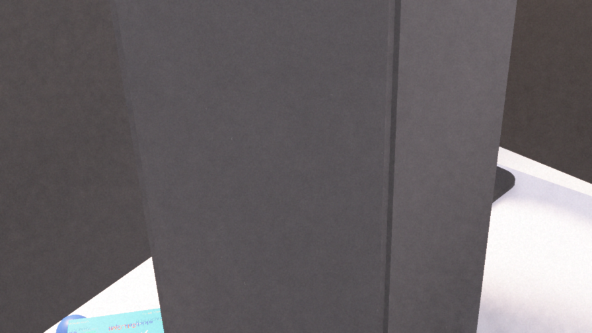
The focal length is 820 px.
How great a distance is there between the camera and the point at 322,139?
0.509 meters

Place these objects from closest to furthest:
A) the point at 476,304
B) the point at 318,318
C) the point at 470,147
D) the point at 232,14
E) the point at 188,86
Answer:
the point at 232,14 < the point at 188,86 < the point at 318,318 < the point at 470,147 < the point at 476,304

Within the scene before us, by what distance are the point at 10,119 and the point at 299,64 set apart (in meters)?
0.793

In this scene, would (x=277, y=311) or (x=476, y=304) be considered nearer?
(x=277, y=311)

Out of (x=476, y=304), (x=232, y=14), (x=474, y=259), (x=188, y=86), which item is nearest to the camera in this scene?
(x=232, y=14)

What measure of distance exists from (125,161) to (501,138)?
64.0 centimetres

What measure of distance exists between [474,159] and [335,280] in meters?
0.190

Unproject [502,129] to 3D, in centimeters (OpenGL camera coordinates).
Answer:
(26.5, 4.7, -105.1)

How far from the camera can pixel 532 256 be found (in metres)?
1.040

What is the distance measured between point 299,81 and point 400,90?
0.061 metres

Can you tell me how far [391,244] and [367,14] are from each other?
0.534 feet

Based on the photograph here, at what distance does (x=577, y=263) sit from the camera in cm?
102.5

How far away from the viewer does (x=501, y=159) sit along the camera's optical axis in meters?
2.491

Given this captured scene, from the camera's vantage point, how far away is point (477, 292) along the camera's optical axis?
84.1 centimetres

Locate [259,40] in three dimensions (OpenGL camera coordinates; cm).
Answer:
(-2.2, 7.6, -49.5)

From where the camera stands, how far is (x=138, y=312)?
2.844ft

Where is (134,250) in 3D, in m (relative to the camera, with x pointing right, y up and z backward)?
(-0.290, -0.150, -1.470)

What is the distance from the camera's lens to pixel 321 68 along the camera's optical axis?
0.483 meters

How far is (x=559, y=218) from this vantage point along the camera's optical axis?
1.104 m

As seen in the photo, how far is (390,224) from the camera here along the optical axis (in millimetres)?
529

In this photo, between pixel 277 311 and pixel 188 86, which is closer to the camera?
pixel 188 86

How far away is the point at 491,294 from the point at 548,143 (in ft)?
0.652
